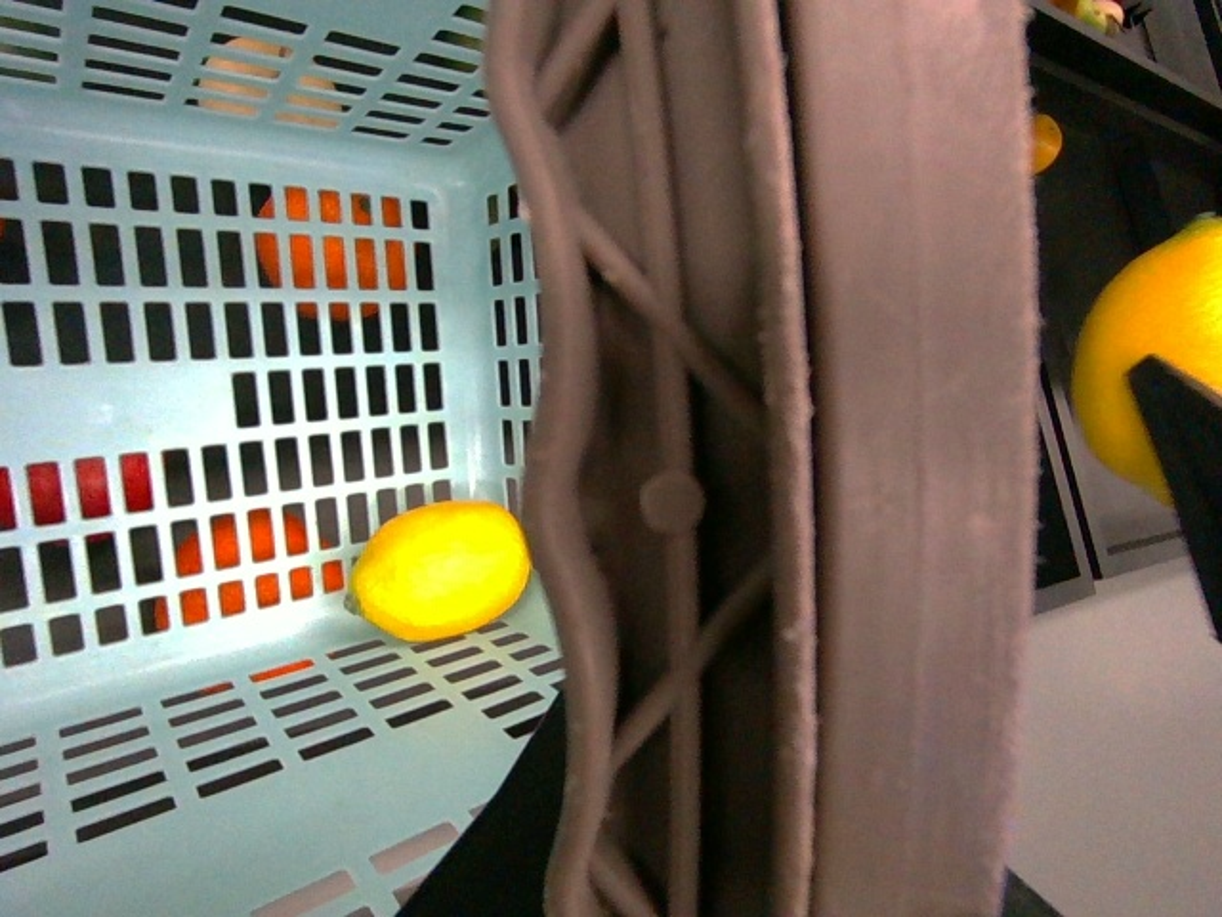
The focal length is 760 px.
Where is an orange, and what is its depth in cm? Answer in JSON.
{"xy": [188, 558], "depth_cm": 29.3}
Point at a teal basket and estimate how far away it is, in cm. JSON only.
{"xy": [277, 759], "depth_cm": 24.7}
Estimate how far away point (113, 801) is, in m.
0.228
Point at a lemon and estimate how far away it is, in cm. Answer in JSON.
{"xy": [443, 568], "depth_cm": 29.8}
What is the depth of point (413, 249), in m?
0.327
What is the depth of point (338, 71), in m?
0.247
